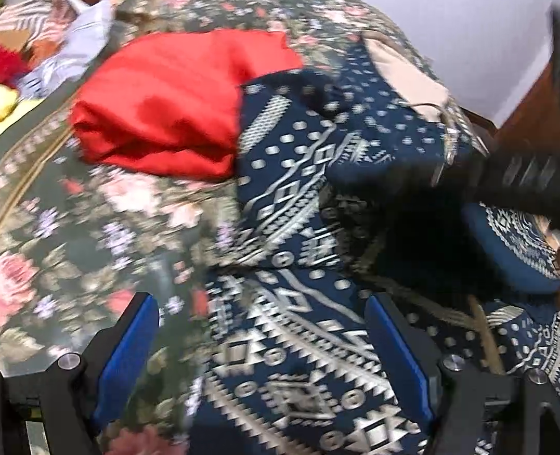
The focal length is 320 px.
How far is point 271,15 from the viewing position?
49.2 centimetres

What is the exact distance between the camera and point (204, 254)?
247 mm

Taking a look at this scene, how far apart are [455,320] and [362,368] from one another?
0.098 m

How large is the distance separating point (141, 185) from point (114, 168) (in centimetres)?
3.5

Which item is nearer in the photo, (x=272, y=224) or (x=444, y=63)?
(x=272, y=224)

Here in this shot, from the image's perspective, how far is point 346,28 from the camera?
55.0 cm

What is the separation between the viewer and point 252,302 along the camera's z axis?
0.221 m

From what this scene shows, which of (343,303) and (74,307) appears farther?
(343,303)

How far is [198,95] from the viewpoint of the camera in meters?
0.279

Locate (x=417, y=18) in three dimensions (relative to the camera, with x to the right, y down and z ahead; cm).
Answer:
(73.3, -106.0, 127.8)

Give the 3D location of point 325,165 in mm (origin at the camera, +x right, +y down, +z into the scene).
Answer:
(42, -57, 286)

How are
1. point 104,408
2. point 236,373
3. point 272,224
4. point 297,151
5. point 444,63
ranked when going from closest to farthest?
point 104,408 → point 236,373 → point 272,224 → point 297,151 → point 444,63

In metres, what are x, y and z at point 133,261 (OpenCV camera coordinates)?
(-0.104, 0.025, 0.210)

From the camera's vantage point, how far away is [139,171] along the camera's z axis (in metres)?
0.281

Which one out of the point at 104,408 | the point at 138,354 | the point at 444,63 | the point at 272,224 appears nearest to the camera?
the point at 104,408

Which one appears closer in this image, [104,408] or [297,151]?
[104,408]

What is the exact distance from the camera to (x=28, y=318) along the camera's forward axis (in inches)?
5.68

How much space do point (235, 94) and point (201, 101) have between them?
0.043 meters

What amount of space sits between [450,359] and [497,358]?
192 mm

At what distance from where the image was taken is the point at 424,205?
17.6 cm

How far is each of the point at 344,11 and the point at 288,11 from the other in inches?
6.06

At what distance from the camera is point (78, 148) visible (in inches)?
10.53
